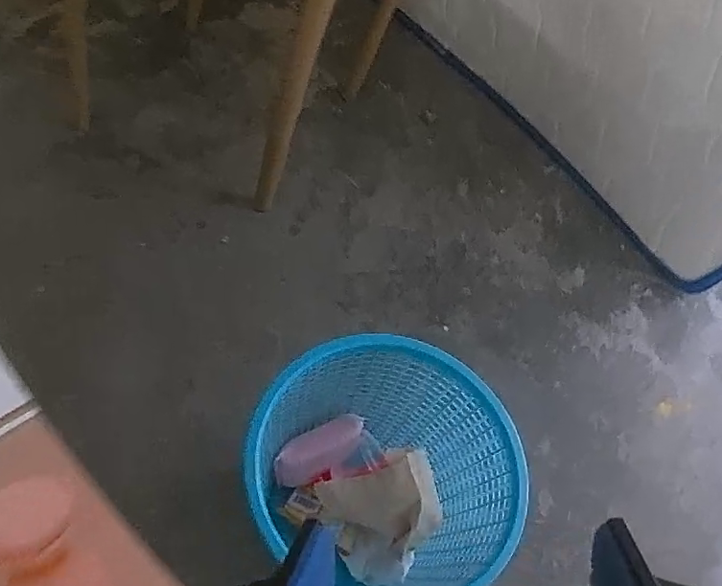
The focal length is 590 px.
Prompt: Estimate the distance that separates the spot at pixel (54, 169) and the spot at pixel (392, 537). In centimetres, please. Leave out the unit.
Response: 70.5

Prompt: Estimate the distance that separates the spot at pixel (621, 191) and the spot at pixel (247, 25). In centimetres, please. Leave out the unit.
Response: 80.2

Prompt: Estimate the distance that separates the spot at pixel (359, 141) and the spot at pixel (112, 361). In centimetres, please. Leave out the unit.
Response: 54.0

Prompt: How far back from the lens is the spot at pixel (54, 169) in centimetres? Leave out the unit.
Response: 79.2

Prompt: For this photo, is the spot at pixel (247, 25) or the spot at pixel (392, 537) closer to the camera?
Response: spot at pixel (392, 537)

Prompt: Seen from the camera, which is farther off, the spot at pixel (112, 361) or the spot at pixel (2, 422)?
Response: spot at pixel (112, 361)

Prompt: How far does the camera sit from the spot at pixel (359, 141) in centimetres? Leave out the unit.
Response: 97.6

